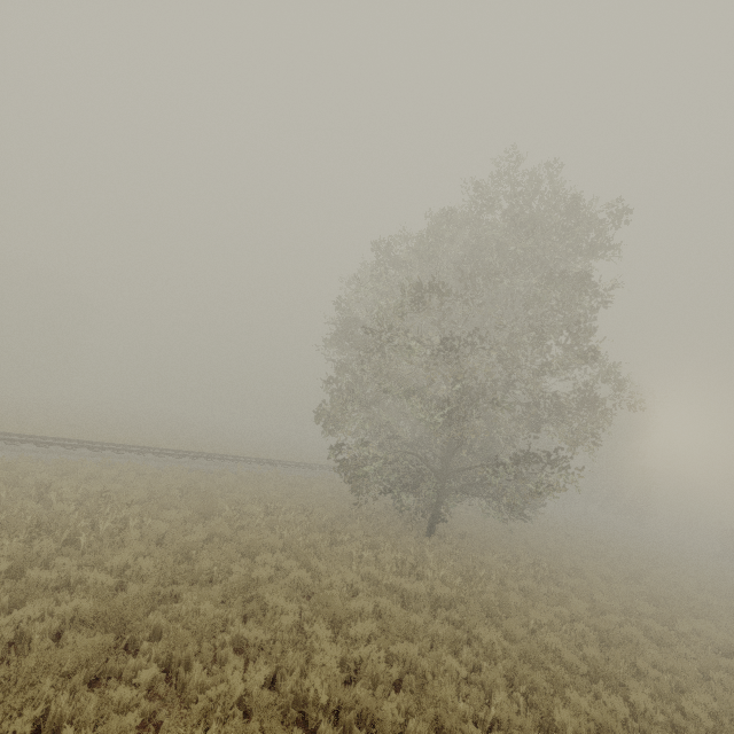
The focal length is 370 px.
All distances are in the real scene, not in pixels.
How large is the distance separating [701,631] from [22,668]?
19083 millimetres

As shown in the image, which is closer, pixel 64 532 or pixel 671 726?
pixel 671 726

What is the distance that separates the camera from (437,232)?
16.4m

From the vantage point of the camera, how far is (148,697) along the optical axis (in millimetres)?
5496

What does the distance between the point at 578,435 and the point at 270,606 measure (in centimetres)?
1530

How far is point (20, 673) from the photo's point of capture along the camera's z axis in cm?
473

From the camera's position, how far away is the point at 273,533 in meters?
12.7

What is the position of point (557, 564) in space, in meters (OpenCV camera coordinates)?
(9.15, 9.48, 17.58)

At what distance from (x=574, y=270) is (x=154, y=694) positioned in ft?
60.3

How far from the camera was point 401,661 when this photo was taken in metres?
7.28

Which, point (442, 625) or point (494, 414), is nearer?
point (442, 625)

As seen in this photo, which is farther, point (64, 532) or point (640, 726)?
point (64, 532)

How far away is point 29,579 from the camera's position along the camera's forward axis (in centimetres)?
673

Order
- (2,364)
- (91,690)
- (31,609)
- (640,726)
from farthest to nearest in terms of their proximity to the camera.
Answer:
(2,364), (640,726), (31,609), (91,690)

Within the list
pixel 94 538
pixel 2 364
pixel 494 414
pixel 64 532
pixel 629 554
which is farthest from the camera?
pixel 2 364

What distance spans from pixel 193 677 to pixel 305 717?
1.87 metres

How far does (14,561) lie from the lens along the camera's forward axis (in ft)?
24.2

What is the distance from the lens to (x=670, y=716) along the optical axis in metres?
7.53

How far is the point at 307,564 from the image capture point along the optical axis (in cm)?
1072

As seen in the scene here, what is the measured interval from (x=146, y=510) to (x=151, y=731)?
8.48 metres
